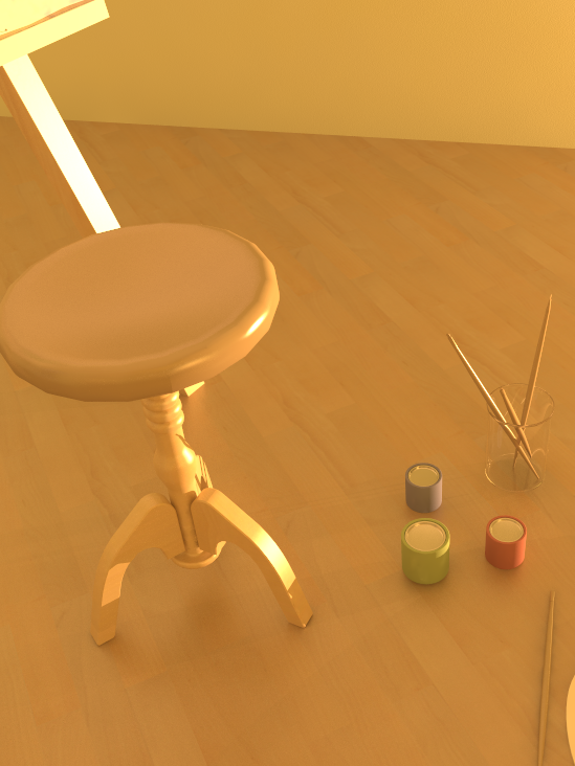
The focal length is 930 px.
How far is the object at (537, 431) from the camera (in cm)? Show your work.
Opposite edges: (523, 383), (509, 490)
Real size ~ 17.9 cm
Size in pixels = sqrt((523 - 509)**2 + (490 - 383)**2) = 108 px
Distance from the camera = focal length * real size / size in pixels = 930 * 17.9 / 108 = 154.1 cm
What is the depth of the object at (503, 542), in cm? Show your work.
Opposite edges: (506, 516), (506, 569)
Real size ~ 8.2 cm
Size in pixels = 569 - 516 = 53 px
Distance from the camera = focal length * real size / size in pixels = 930 * 8.2 / 53 = 143.9 cm
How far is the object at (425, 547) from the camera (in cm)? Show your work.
Opposite edges: (425, 518), (425, 584)
Real size ~ 10.1 cm
Size in pixels = 584 - 518 = 66 px
Distance from the camera = focal length * real size / size in pixels = 930 * 10.1 / 66 = 142.3 cm
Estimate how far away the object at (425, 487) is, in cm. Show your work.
Opposite edges: (423, 462), (423, 512)
Real size ~ 8.3 cm
Size in pixels = 512 - 462 = 50 px
Distance from the camera = focal length * real size / size in pixels = 930 * 8.3 / 50 = 154.4 cm
